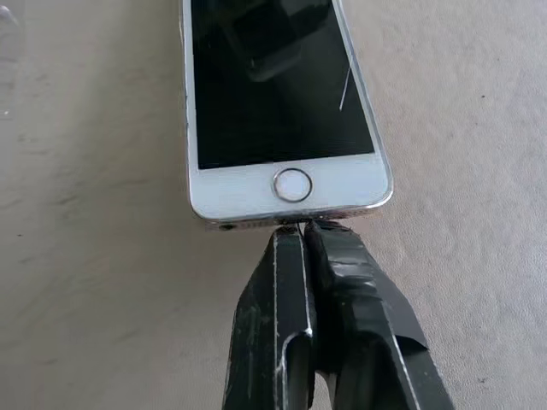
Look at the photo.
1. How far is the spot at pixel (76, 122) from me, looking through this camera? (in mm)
Approximately 116 mm.
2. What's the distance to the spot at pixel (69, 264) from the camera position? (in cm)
About 10.3 cm.
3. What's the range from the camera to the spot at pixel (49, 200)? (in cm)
10.8 cm.
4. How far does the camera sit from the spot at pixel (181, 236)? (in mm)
Depth: 105 mm.
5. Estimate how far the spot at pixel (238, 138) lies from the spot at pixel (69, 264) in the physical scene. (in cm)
About 6.5 cm apart.
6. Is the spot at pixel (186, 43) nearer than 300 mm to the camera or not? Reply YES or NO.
YES
